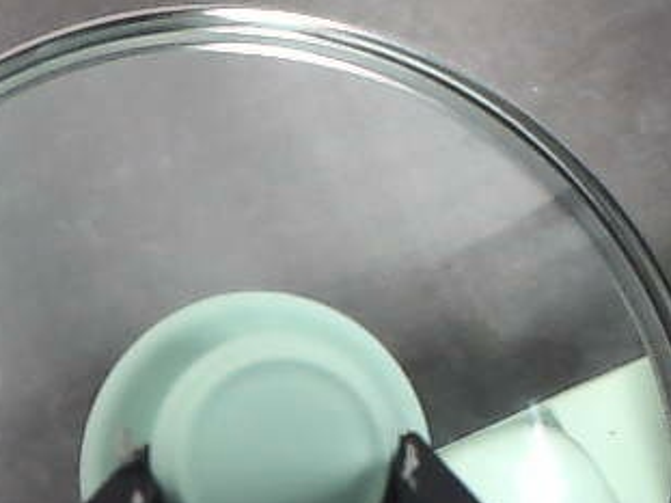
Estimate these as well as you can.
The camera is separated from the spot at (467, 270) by 434 millimeters.
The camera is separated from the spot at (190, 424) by 113 millimeters.
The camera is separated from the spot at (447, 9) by 469 millimeters.
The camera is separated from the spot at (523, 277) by 435 millimeters.
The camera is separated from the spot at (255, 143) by 439 millimeters.
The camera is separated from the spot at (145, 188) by 429 millimeters.
